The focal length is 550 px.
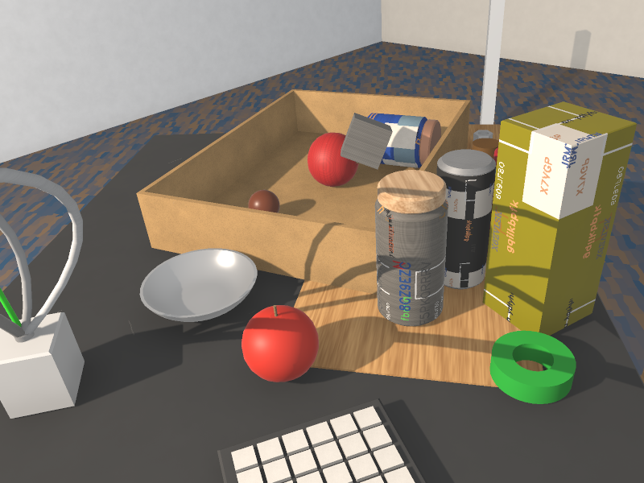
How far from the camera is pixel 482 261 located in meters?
0.55

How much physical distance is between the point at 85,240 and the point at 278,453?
0.44 metres

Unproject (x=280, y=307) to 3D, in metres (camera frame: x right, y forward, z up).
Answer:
(-0.035, 0.468, -0.055)

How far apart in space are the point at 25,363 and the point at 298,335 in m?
0.22

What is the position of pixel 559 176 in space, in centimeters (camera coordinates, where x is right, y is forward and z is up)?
(17.6, 41.1, 4.8)

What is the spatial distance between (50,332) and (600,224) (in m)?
0.46

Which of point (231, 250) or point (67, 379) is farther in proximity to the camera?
point (231, 250)

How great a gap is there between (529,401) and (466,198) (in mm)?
182

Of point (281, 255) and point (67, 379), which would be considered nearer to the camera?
point (67, 379)

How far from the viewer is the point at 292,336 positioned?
1.455 ft

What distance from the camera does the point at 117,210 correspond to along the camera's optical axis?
77.6 centimetres

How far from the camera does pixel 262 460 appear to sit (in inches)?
15.41

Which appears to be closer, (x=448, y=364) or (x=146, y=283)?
(x=448, y=364)

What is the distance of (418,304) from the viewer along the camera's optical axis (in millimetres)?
501

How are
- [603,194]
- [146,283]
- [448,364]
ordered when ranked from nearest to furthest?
[603,194] < [448,364] < [146,283]

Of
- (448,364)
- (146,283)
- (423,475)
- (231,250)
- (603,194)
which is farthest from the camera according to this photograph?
(231,250)

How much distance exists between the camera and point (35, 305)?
0.60 m

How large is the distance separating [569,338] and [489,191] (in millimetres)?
149

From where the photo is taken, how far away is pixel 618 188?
1.467 feet

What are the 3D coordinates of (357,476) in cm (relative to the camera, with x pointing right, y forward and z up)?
(2.4, 37.6, -15.9)

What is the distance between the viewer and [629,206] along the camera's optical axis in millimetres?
1934

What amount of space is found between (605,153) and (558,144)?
0.146ft

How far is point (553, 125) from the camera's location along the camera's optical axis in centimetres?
42.8
